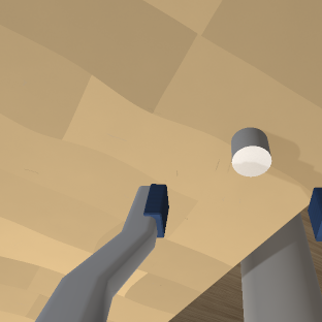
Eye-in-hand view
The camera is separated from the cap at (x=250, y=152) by 169 millimetres.
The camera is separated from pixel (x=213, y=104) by 175 millimetres.
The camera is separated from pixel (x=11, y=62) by 178 millimetres.
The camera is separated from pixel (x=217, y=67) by 161 millimetres.
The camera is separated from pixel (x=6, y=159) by 221 millimetres.
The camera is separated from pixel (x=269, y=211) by 219 millimetres.
